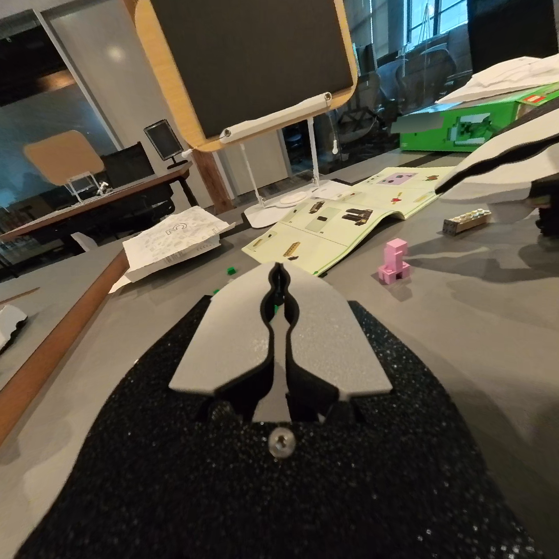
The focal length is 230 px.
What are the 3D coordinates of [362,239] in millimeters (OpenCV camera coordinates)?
(104, -50, 294)

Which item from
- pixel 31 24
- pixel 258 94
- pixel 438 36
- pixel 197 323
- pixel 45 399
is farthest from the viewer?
pixel 438 36

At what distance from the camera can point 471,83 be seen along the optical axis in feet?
1.57

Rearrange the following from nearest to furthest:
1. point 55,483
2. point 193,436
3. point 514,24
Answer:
point 193,436, point 55,483, point 514,24

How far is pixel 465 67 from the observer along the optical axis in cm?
273.0

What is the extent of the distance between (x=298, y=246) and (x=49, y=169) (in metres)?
1.92

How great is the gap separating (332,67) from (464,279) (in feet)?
1.44

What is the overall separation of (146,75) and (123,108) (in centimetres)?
48.3

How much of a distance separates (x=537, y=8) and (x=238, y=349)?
187.5cm

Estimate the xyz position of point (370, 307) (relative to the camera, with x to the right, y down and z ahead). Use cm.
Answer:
(8.5, 2.6, 21.8)

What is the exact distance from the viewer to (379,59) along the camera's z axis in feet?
14.41

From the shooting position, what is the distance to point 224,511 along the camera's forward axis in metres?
0.04

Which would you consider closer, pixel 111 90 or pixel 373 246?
pixel 373 246

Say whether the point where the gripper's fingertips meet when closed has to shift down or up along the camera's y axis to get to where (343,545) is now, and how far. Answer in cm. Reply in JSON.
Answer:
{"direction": "down", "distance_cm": 5.2}

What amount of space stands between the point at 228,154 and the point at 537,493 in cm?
399.1

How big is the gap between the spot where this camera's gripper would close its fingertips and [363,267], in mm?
159

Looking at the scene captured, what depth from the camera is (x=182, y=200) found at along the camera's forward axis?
3587mm

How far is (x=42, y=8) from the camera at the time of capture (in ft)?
7.83

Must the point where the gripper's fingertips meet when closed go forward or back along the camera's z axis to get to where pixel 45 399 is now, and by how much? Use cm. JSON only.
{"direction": "forward", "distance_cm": 9.9}

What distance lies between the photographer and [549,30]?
3.385 ft

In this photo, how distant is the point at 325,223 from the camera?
35.2 cm

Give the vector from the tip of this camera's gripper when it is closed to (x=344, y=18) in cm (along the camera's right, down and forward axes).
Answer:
(11.3, -44.4, 26.3)

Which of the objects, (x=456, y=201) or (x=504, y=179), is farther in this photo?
(x=456, y=201)

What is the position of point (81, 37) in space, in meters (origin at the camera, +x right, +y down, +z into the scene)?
(-2.207, -2.699, 2.621)

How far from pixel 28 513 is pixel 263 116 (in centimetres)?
53.9

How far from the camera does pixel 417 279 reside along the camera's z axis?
0.23m
